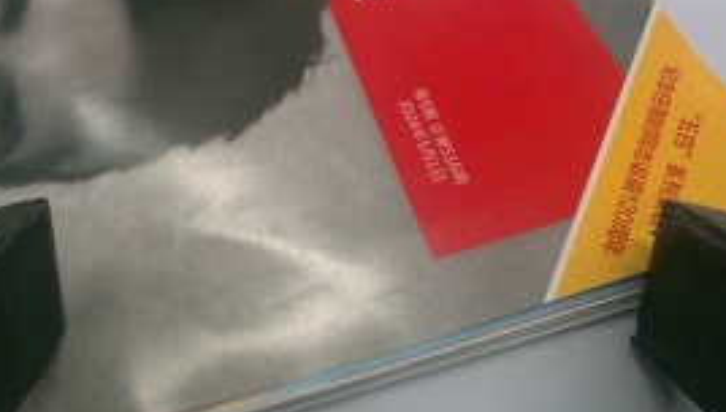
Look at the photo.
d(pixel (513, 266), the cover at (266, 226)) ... 4 centimetres
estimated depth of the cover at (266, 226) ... 9 centimetres
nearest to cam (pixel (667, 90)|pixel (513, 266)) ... pixel (513, 266)
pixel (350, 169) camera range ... 10 centimetres
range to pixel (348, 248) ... 10 centimetres
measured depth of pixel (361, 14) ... 12 centimetres
